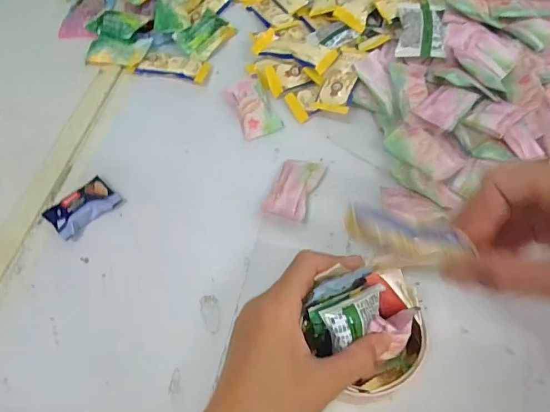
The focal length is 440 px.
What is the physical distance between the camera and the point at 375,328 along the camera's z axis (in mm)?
281

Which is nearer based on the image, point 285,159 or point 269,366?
point 269,366

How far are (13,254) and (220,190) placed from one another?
0.585 feet

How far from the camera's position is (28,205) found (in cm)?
38.1

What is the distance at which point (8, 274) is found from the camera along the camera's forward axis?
355mm

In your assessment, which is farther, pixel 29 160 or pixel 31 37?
pixel 31 37

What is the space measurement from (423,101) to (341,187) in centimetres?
10.7

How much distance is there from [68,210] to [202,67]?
0.651 ft

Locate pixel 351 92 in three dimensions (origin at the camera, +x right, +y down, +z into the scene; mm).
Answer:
(71, -105, 407)

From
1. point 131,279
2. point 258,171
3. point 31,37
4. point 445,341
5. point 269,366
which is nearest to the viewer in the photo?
point 269,366

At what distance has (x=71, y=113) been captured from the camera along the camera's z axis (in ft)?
1.438

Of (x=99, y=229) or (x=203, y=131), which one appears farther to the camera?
(x=203, y=131)

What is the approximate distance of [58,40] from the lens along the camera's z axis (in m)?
0.494

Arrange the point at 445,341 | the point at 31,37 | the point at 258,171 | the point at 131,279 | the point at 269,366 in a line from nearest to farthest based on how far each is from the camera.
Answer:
the point at 269,366 < the point at 445,341 < the point at 131,279 < the point at 258,171 < the point at 31,37

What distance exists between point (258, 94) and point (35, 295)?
26.0 cm

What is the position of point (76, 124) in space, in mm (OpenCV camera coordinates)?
(-194, -80, 430)

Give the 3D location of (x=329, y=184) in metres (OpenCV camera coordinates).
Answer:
(0.049, -0.020, 0.390)

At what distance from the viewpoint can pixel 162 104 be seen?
44.2cm

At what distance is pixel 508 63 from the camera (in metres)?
0.420

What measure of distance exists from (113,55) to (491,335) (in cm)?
43.4

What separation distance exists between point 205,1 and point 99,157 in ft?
0.744

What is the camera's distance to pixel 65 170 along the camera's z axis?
40.2 centimetres

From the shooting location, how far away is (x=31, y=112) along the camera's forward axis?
439 millimetres
